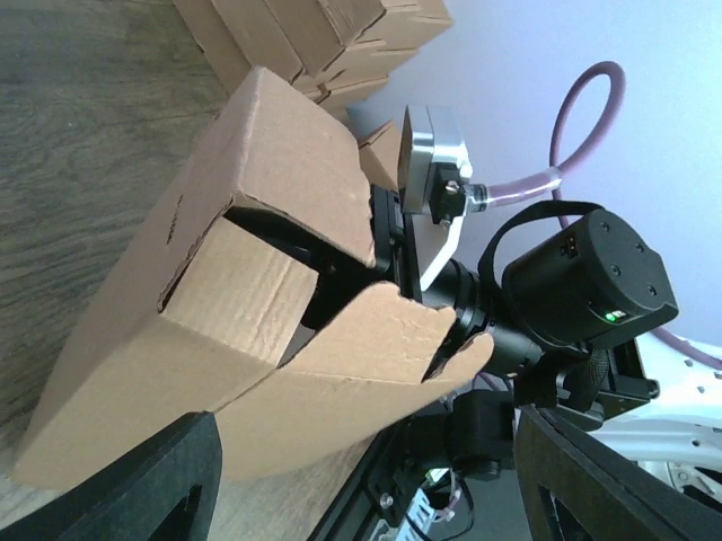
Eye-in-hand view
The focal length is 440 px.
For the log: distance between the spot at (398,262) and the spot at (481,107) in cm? 51.0cm
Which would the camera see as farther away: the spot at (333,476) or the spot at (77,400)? the spot at (333,476)
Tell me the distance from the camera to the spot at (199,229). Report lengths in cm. 14.3cm
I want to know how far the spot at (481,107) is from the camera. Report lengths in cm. 65.1cm
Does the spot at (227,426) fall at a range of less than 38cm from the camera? yes
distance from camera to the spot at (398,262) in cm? 22.8cm
